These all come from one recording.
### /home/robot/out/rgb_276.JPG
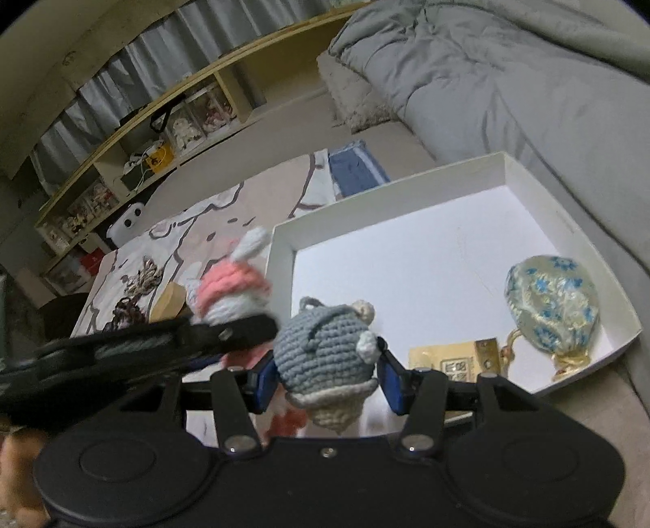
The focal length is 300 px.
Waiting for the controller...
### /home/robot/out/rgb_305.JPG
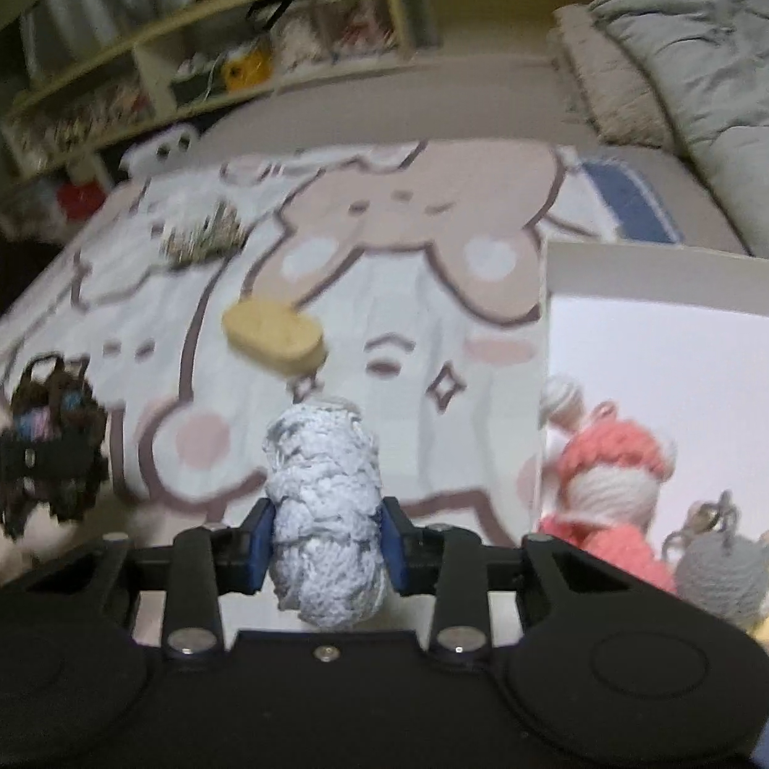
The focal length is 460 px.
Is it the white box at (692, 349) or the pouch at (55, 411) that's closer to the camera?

the pouch

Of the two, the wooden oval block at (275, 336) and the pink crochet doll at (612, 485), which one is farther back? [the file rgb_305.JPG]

the wooden oval block

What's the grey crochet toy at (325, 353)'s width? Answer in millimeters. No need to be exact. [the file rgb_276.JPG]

39 millimeters

